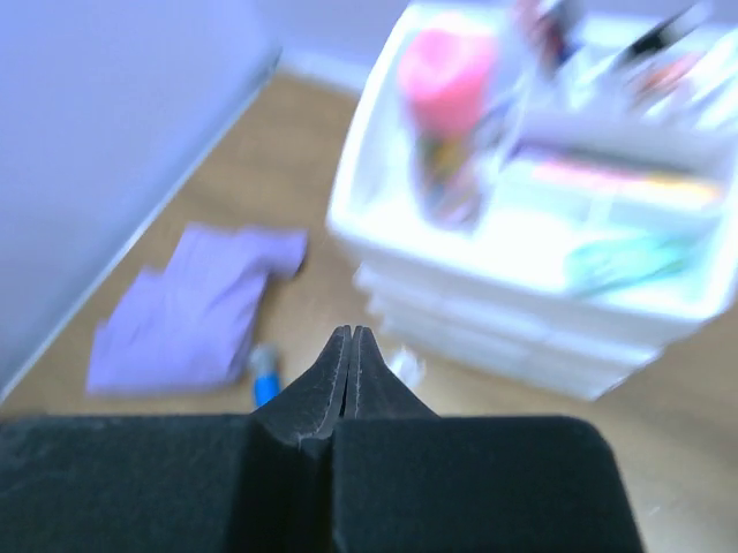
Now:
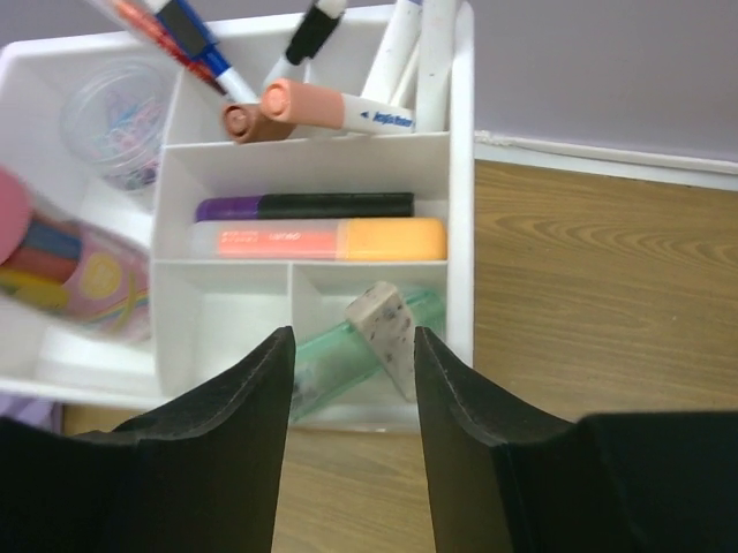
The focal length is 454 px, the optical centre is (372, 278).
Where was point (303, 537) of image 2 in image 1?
hidden
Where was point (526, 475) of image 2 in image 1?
on the gripper
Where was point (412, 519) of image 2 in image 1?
hidden
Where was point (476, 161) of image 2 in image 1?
hidden
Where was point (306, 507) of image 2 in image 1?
hidden
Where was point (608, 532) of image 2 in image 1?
on the gripper
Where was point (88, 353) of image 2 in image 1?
[395, 228]
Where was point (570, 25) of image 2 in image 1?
out of view
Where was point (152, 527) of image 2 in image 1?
on the gripper
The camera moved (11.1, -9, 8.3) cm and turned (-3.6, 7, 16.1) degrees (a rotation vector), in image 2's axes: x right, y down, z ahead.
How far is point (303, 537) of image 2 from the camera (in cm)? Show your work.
Match in image 1: hidden, so can't triangulate
Depth ≈ 37.5 cm
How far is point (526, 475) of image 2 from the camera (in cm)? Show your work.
Match in image 1: it moves with the camera, so can't triangulate
Depth ≈ 4.8 cm
